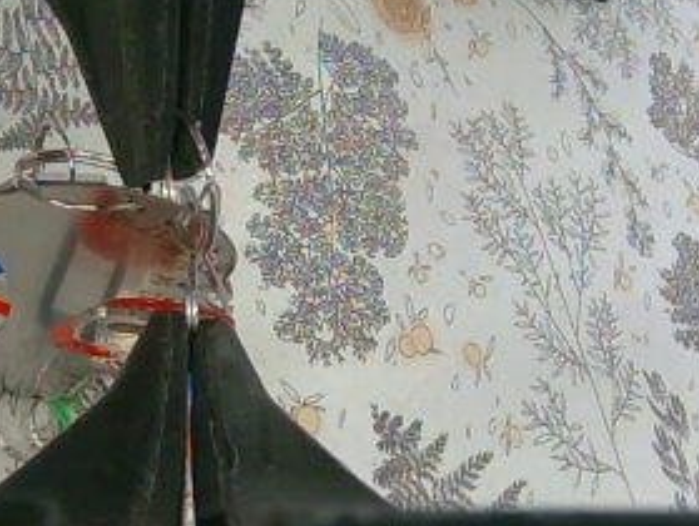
Compared with the point at <682, 422>, is the point at <479, 397> farther from the camera? Reply YES or NO.
NO
does the point at <261, 169> sit further than 800 millimeters away from the lens
Reply YES or NO.
NO
From where the camera sits, does the point at <324, 199> lie nearer than the point at <301, 499>? Reply YES or NO.
NO
Camera distance of the point at <349, 409>? Use millimeters. Just the number.
342
distance from the point at <324, 199> to the point at <349, 409>? Use millimeters. Just the number.
76
Is the point at <429, 161> in excess of 800 millimeters from the lens? Reply YES or NO.
NO
What's the 3D distance the point at <429, 161> to the point at <261, 169>? Use millimeters. Just the number.
78
